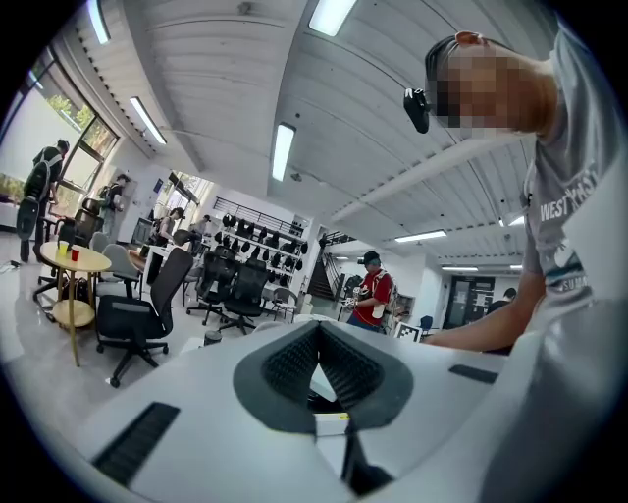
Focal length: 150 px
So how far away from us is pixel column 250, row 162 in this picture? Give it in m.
About 2.628 meters.
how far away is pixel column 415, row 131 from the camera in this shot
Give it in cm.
About 119.8 centimeters.
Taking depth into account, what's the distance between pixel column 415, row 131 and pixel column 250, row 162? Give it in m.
About 2.862 meters.
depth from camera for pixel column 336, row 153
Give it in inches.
About 77.9 inches.
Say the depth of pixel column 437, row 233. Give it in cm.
About 228.3 centimeters.
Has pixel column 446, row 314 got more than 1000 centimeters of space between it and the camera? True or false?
False.
